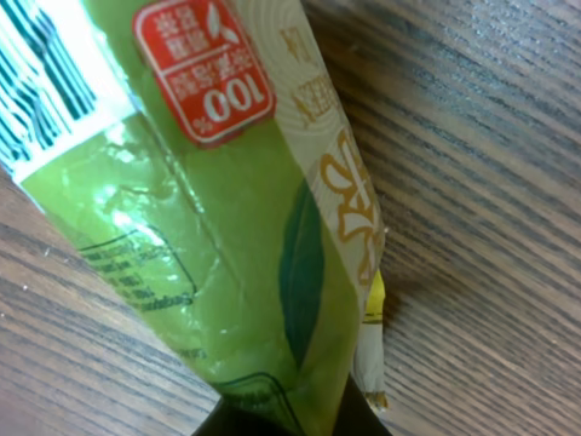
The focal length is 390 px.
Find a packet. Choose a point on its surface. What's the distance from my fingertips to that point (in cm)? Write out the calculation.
Where the fingertips would meet: pixel (292, 360), depth: about 9.5 cm
Packet: pixel (212, 207), depth: about 5.5 cm
Ahead = object depth - fingertip depth = 5.5 - 9.5 = -4.0 cm
Right of the fingertips: about -1.1 cm
Down from the fingertips: about -3.6 cm
Distance = sqrt(ahead^2 + right^2 + down^2) = sqrt((-4.0)^2 + (-1.1)^2 + (-3.6)^2) = 5.5 cm
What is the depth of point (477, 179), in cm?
9.4
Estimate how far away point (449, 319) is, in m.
0.11
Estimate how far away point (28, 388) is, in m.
0.15
